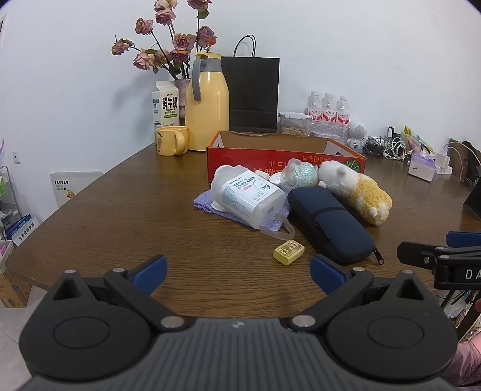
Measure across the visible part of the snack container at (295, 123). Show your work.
Physical size ≈ 10.6 cm
Edge pixels: (279, 121), (309, 125)
Apparent size = √((309 - 279)² + (125 - 121)²) = 30 px
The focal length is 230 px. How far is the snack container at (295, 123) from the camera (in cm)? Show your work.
Distance from the camera = focal length · physical size / apparent size = 230 · 10.6 / 30 = 81.3 cm
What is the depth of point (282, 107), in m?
0.841
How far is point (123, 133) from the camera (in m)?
0.890
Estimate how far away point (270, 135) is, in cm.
60.9
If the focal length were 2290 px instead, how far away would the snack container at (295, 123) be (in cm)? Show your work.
Distance from the camera = focal length · physical size / apparent size = 2290 · 10.6 / 30 = 809.1 cm
